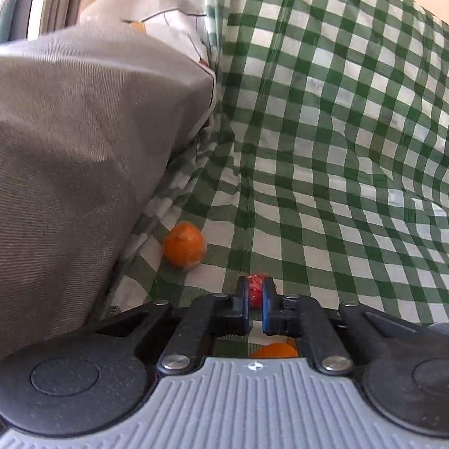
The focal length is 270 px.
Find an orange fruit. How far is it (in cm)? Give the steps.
Position in the image: (184, 244)
Endpoints: (168, 233), (201, 259)
Apparent size = √((201 - 168)² + (259 - 233)²) = 42 px
True size ≈ 3.5 cm
Distance from the camera = focal length × true size / apparent size = 270 × 3.5 / 42 = 22.5 cm
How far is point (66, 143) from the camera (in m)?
0.10
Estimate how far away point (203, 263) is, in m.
0.24
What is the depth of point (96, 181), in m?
0.13
